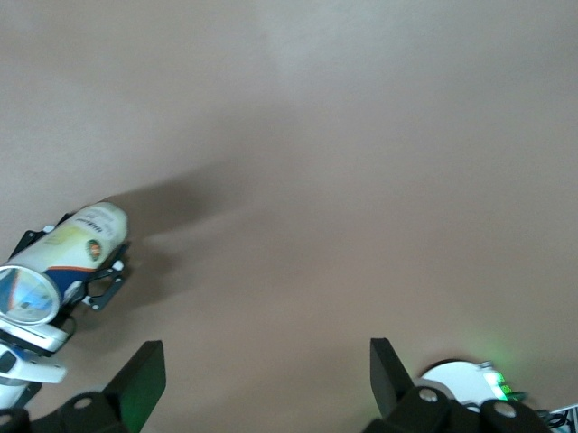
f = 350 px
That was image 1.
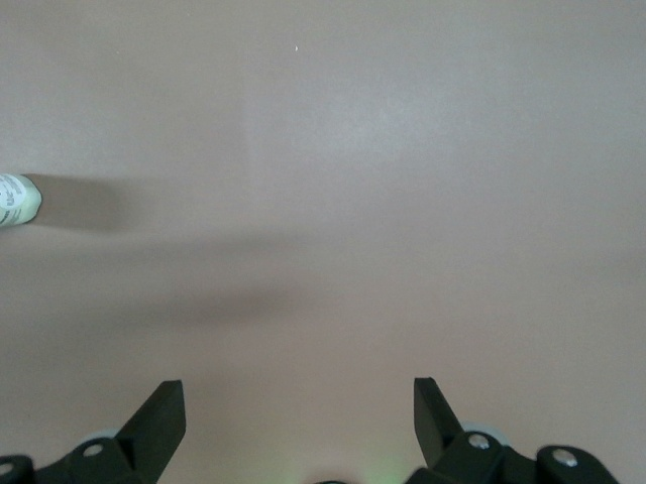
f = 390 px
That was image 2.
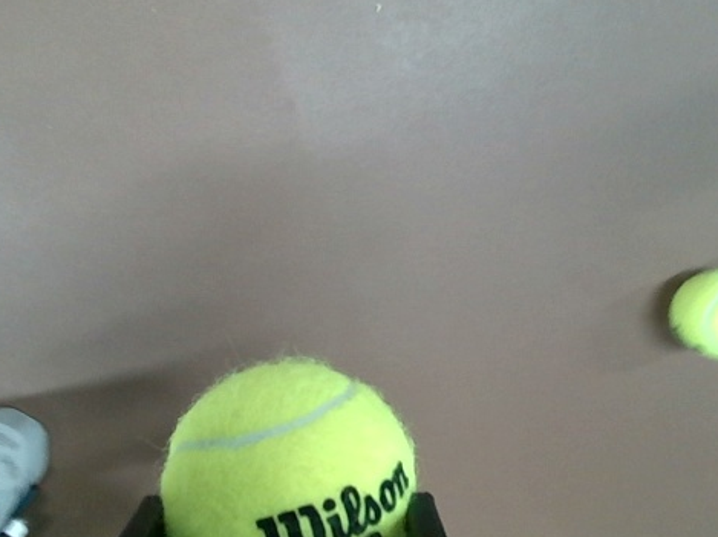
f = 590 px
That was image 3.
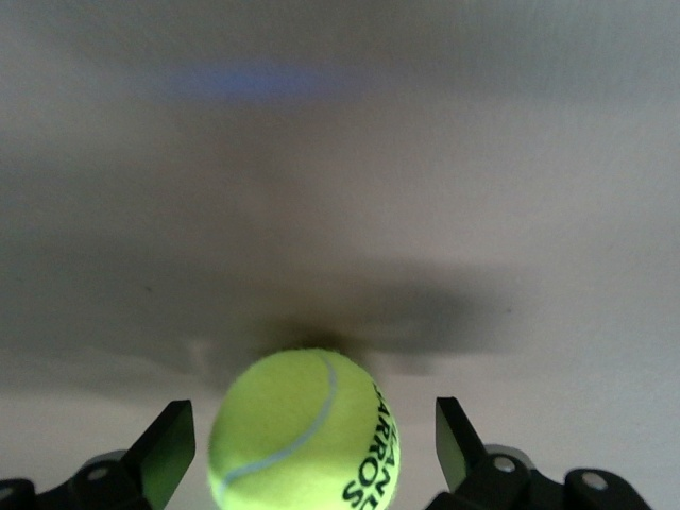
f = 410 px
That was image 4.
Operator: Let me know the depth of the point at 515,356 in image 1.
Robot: Approximately 27.3 inches.
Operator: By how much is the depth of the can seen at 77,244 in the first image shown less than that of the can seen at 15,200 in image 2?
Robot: 3.5 inches.
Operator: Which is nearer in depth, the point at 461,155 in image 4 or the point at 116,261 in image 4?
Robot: The point at 461,155 in image 4.
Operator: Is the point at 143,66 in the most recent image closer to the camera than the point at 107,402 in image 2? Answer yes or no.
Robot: Yes.
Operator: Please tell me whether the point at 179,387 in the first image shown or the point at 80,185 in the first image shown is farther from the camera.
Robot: The point at 179,387 in the first image shown.
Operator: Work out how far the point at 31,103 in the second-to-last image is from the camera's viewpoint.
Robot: Approximately 16.3 inches.
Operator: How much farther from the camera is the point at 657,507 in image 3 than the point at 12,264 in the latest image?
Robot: 15.9 inches.
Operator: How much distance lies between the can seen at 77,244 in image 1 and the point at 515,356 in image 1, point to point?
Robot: Approximately 31.5 inches.
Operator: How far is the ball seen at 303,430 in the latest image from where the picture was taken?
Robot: Approximately 4.7 inches.
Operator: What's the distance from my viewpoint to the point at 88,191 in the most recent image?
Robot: Approximately 4.7 inches.
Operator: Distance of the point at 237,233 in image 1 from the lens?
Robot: Approximately 22.4 inches.
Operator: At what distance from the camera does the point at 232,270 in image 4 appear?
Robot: Approximately 5.4 inches.
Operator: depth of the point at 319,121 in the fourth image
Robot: Approximately 4.2 inches.
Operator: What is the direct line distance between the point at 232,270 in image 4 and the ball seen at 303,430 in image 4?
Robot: Approximately 2.2 inches.
